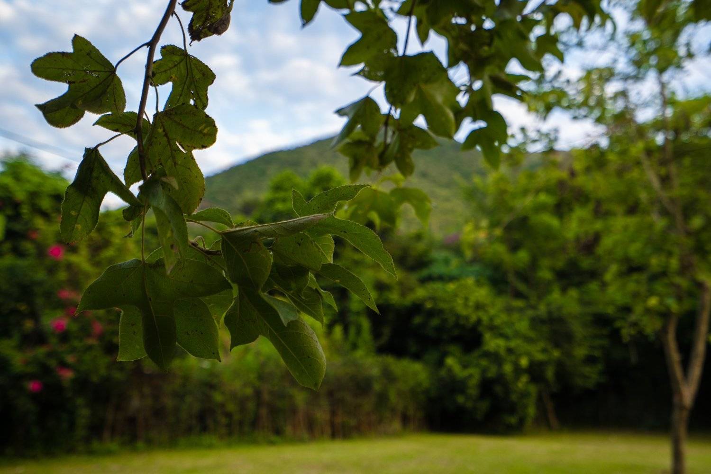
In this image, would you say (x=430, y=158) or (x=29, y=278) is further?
(x=430, y=158)

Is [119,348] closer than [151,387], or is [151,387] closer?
[119,348]

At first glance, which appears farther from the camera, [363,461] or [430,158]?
[430,158]

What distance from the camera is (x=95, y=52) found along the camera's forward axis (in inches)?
16.0

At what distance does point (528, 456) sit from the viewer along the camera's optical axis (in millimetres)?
6758

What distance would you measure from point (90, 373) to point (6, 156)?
249cm

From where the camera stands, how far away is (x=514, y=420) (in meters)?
9.24

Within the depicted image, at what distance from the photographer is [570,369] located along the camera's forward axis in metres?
9.92

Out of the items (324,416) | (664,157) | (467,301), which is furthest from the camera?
(467,301)

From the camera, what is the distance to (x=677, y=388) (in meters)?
5.54

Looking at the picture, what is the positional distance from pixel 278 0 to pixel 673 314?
603cm

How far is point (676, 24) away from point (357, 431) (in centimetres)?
737

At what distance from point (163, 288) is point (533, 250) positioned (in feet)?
44.8

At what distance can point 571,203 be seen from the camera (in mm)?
6410

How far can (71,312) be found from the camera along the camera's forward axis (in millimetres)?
5188

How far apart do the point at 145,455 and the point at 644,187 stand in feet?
21.1

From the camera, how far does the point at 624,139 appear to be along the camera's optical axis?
5895 mm

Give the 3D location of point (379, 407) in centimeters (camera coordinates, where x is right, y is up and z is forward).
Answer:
(40, -285, 870)

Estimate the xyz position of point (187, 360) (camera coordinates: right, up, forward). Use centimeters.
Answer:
(-219, -160, 678)

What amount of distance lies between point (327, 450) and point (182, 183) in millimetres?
7137

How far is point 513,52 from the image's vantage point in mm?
925

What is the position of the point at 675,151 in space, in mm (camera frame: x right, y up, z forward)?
(3742, 1000, 6086)

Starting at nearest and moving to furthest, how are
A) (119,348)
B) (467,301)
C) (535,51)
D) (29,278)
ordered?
(119,348) < (535,51) < (29,278) < (467,301)
